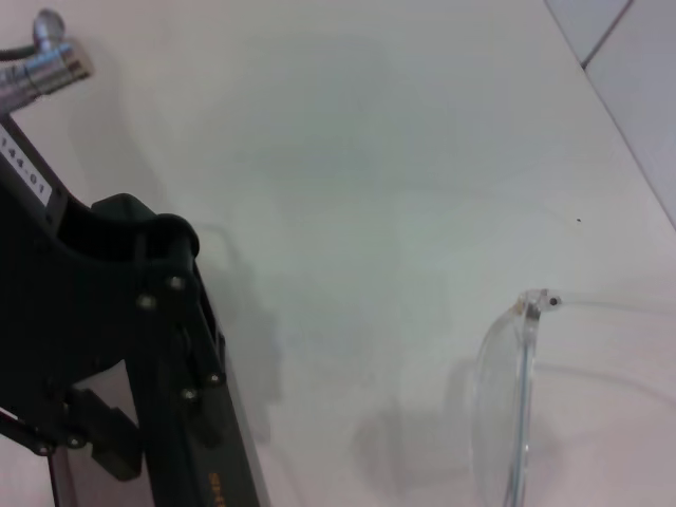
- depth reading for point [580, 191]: 0.473m
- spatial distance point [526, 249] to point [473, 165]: 0.072m
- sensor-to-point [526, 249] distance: 0.434m
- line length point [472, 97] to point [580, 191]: 0.107m
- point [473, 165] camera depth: 0.459m
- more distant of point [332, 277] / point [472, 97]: Point [472, 97]
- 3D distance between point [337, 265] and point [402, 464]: 0.120m
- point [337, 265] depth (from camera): 0.388m
